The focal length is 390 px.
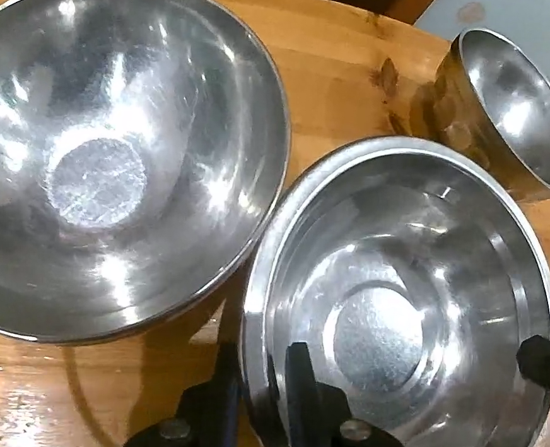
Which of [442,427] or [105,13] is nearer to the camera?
[105,13]

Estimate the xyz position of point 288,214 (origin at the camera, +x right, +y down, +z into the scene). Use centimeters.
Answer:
(0.4, -0.3, 11.9)

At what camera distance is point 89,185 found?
124 millimetres

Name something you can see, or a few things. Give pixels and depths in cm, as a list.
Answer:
- large deep steel bowl [91, 158]: 12.4 cm

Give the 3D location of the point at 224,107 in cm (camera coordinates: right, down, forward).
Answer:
(-1.5, -3.7, 11.7)

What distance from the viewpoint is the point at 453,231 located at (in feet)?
0.561

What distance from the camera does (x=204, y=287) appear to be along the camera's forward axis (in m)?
0.093

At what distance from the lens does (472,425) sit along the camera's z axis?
145mm

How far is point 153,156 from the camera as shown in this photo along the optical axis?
126 mm

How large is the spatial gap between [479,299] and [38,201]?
0.636 ft

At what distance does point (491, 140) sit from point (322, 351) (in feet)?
0.419

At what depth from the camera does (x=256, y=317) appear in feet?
0.349

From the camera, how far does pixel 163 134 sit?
0.124 m

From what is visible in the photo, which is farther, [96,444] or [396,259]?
[396,259]

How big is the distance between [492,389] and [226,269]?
0.471 feet

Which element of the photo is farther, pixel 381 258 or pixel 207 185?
pixel 381 258

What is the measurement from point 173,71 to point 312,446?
0.382 ft

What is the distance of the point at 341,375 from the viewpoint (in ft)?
0.512
